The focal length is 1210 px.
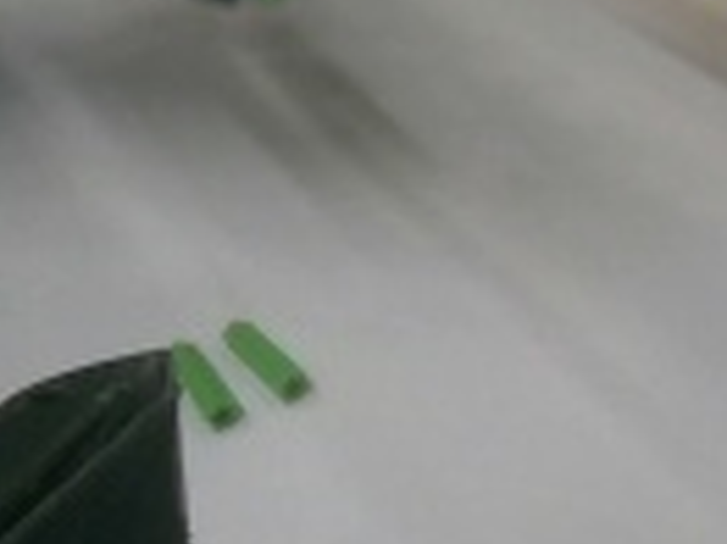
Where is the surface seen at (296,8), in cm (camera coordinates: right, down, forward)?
(-1.9, -8.2, 39.3)

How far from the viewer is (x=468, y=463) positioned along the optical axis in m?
0.22

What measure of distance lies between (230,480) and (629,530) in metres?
0.07

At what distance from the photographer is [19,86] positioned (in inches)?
14.78

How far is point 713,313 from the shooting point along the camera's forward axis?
0.801ft

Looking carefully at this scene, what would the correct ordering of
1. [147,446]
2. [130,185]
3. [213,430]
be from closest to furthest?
1. [147,446]
2. [213,430]
3. [130,185]

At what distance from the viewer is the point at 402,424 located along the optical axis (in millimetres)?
233

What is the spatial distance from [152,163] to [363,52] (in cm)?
7.5

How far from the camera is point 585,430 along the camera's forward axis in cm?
22.2

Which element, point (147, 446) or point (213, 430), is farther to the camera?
point (213, 430)

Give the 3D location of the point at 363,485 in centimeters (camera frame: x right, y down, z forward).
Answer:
(0.1, 3.9, 22.1)

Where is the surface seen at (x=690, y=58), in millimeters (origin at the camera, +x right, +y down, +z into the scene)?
(92, -60, 333)

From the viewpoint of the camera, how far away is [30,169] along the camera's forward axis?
0.33 metres

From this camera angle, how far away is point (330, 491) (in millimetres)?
221

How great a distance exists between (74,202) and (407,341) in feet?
0.35

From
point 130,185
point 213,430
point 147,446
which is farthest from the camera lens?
point 130,185

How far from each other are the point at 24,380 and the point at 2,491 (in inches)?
7.60

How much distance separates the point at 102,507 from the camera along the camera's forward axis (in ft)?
0.27

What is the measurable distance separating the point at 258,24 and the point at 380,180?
0.343 feet

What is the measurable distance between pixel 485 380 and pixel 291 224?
3.00 inches

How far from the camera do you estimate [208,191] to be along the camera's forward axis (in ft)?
1.02
